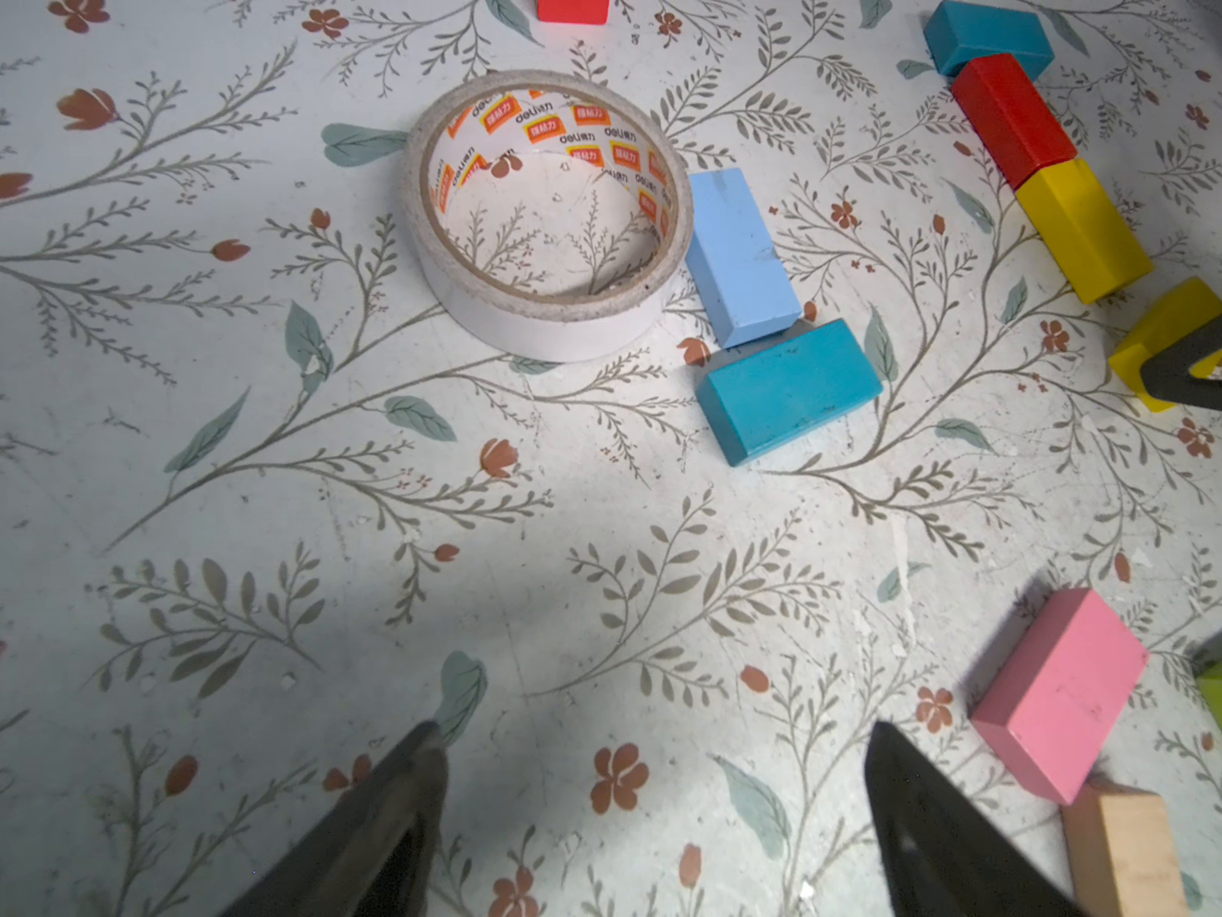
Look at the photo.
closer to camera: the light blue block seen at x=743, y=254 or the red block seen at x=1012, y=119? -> the light blue block
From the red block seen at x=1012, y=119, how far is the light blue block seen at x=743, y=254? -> 16.6 cm
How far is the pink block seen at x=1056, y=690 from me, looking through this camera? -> 16.3 cm
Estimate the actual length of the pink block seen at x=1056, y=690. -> 6.2 cm
